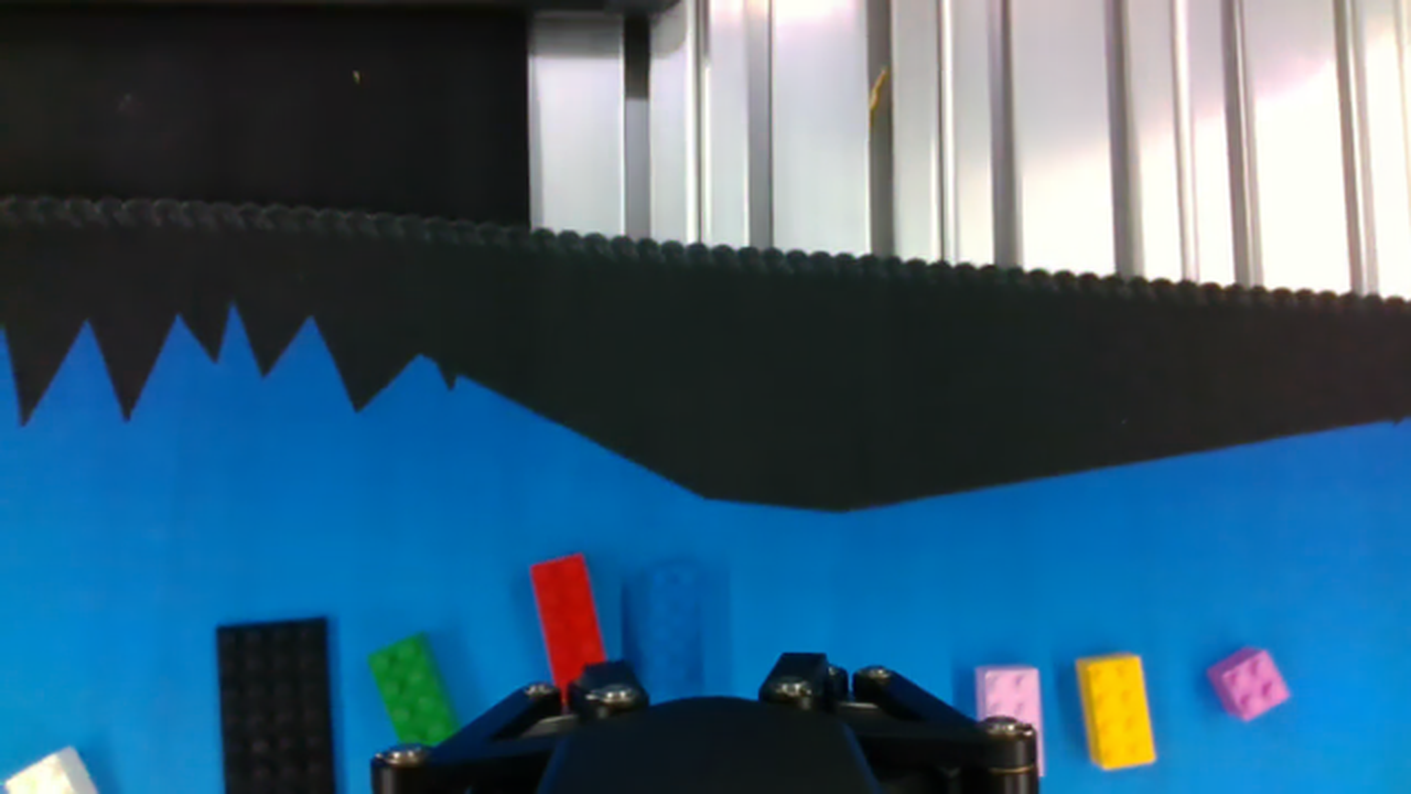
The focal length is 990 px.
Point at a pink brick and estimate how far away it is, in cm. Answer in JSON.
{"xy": [1246, 680], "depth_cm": 30.8}
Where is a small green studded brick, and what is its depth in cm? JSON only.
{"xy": [404, 664], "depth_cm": 29.6}
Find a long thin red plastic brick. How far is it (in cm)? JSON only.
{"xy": [561, 574], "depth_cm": 30.4}
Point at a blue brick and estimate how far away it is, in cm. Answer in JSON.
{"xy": [664, 629], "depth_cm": 30.9}
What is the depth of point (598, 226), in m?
0.320
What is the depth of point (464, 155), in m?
0.319
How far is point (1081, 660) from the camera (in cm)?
31.4
